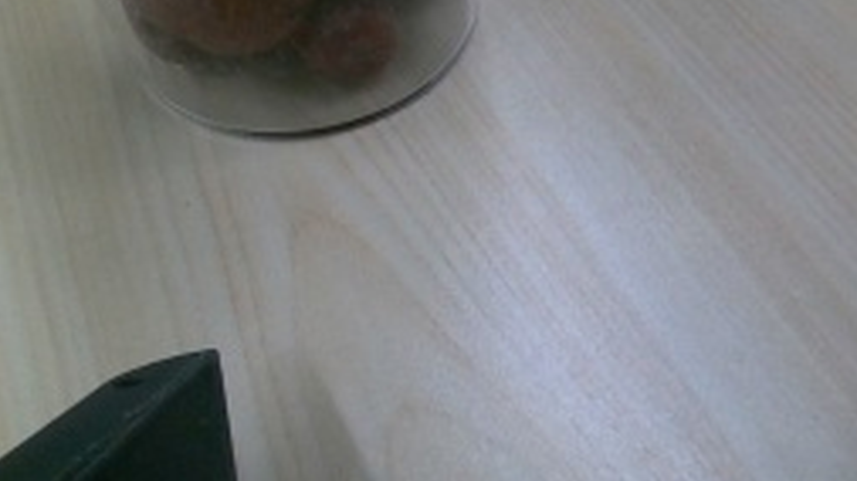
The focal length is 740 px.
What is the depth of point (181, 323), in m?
0.109
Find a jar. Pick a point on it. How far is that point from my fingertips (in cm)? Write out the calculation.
Where the fingertips would meet: at (582, 374), depth ≈ 11.2 cm
Jar: at (299, 22), depth ≈ 10.9 cm
Ahead = object depth − fingertip depth = 10.9 − 11.2 = -0.3 cm
Right of the fingertips ≈ -4.2 cm
Down from the fingertips ≈ -5.3 cm
Total distance = √(ahead² + right² + down²) = √((-0.3)² + (-4.2)² + (-5.3)²) = 6.8 cm
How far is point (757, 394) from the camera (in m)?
0.104
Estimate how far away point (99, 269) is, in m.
0.114
